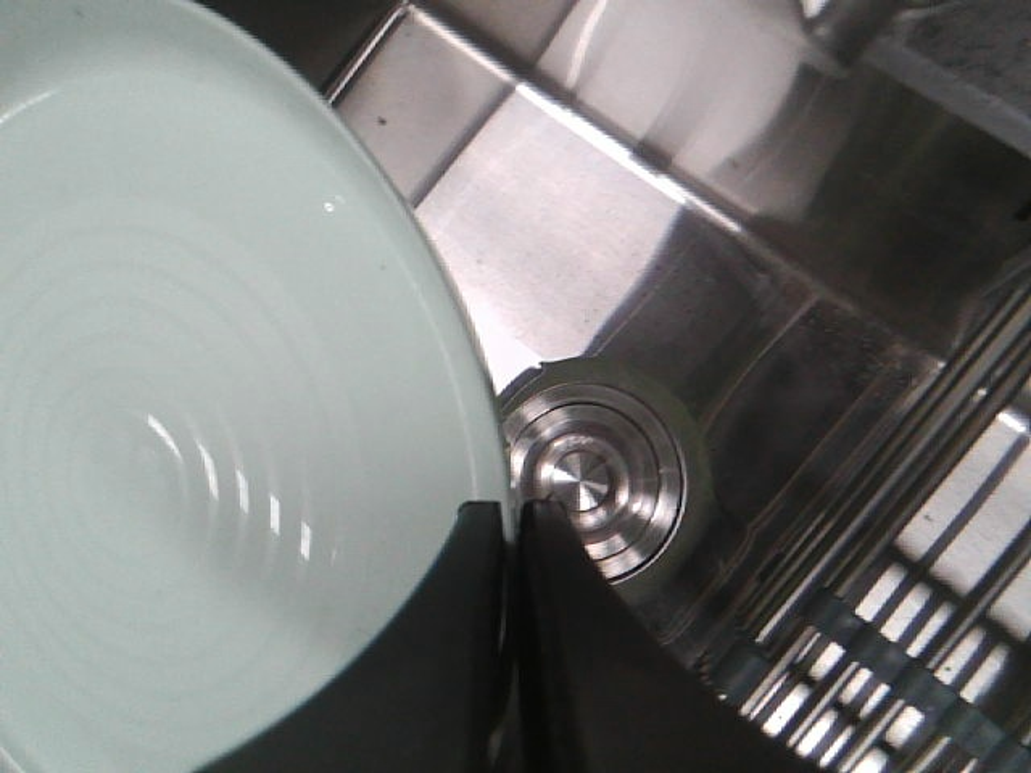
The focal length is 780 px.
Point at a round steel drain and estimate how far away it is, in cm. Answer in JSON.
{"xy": [595, 474], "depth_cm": 44.3}
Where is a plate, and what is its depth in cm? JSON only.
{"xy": [195, 405], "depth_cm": 14.8}
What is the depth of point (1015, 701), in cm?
25.7
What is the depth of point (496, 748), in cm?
9.9
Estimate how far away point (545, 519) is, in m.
0.11
